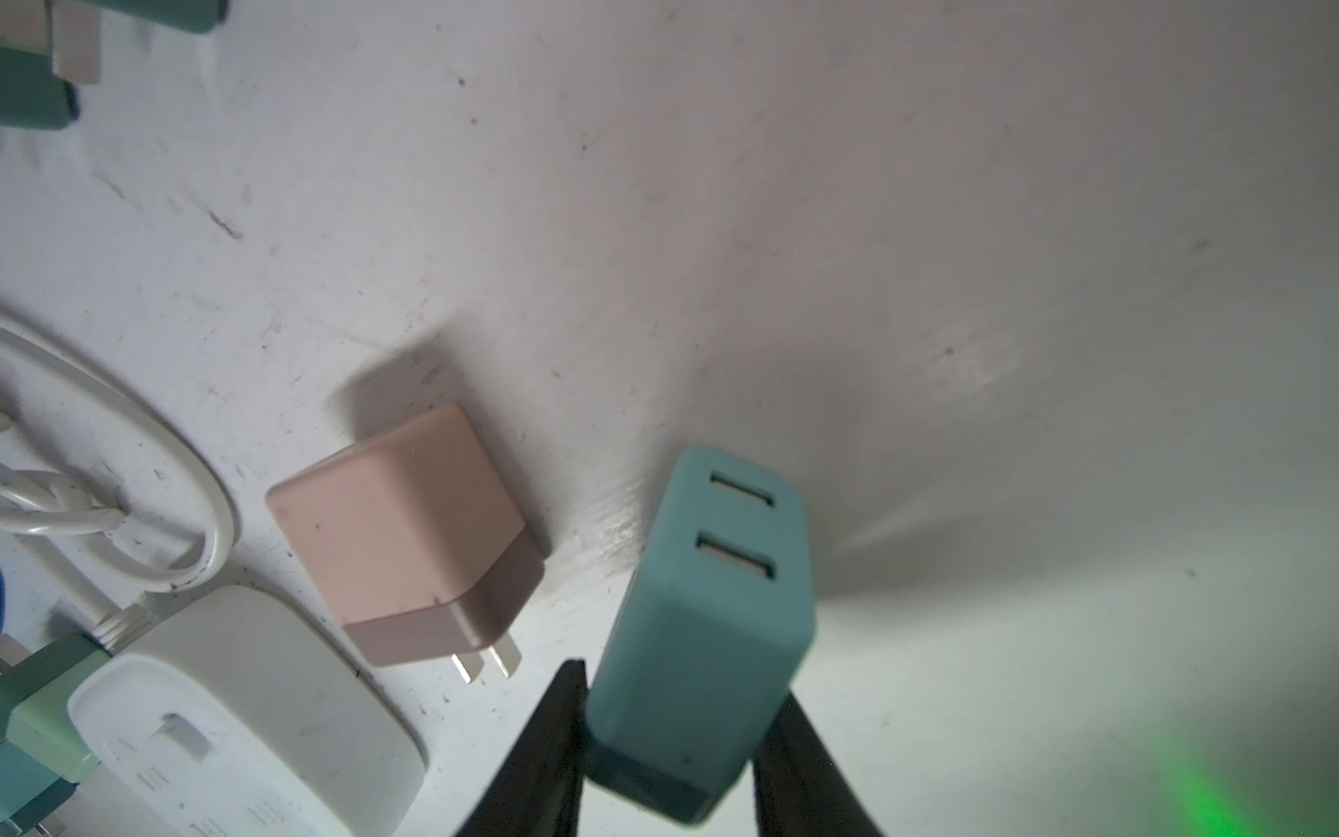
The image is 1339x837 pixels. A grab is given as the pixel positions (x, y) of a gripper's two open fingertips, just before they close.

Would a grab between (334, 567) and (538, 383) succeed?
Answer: Yes

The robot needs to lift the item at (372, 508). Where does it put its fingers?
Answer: [[287, 382], [607, 592]]

